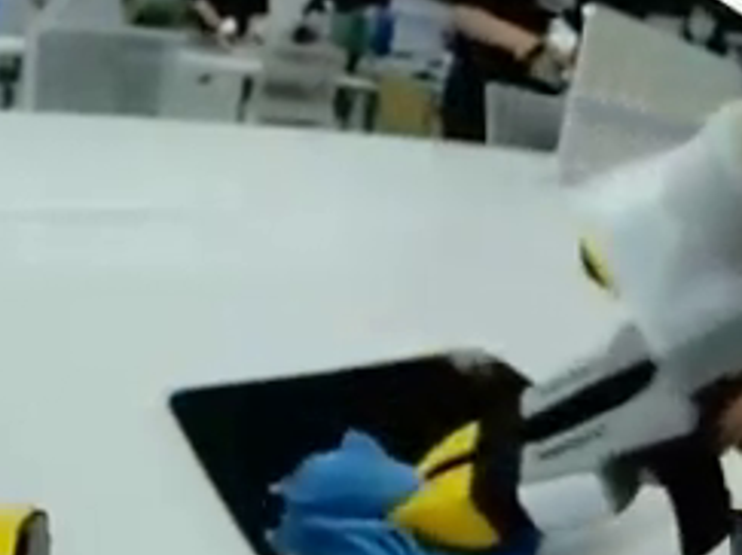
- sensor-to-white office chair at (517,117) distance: 1.777 m
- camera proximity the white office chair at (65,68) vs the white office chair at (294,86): the white office chair at (65,68)
